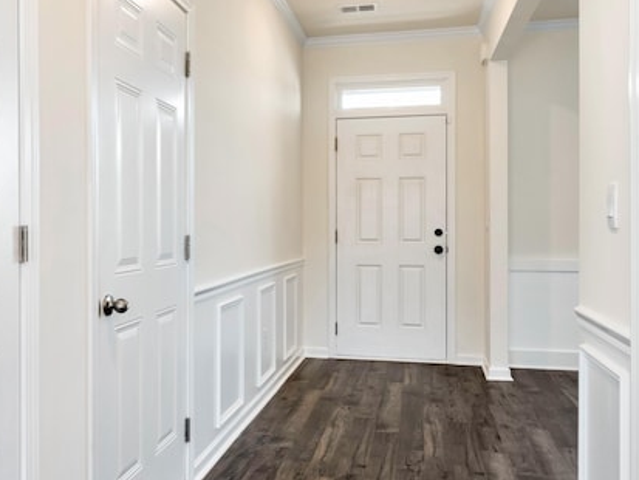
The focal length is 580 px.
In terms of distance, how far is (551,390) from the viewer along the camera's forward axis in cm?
444

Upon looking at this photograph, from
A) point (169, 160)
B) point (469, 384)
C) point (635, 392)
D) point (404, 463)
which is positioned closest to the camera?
point (635, 392)

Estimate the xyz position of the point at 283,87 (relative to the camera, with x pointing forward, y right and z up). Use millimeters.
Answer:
(4497, -282, 1185)

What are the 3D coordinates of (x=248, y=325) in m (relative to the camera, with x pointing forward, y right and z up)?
(3.55, -0.44, -0.52)

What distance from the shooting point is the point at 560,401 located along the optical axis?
4.17m

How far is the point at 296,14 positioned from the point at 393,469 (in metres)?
3.42

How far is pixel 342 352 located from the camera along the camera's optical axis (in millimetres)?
5324

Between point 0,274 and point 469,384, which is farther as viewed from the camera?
point 469,384

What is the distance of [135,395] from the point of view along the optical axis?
2.07 meters

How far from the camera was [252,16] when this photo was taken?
3628 millimetres

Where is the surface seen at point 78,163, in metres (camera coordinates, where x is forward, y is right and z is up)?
(1.64, -0.71, 0.22)

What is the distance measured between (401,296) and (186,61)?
10.8ft

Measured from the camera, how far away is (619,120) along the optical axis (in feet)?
5.71

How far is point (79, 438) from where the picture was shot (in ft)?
5.51

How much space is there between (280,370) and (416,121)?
2407 mm

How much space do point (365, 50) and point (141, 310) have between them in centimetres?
382

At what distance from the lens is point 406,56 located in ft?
17.0

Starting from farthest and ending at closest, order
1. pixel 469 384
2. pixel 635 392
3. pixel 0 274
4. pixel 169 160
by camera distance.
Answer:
pixel 469 384, pixel 169 160, pixel 635 392, pixel 0 274

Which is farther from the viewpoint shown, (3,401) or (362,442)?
(362,442)

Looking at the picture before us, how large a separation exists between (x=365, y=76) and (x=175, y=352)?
3.54m

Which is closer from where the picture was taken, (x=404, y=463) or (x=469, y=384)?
(x=404, y=463)

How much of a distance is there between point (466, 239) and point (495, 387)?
128 centimetres

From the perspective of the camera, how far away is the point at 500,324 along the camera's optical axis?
4774 millimetres
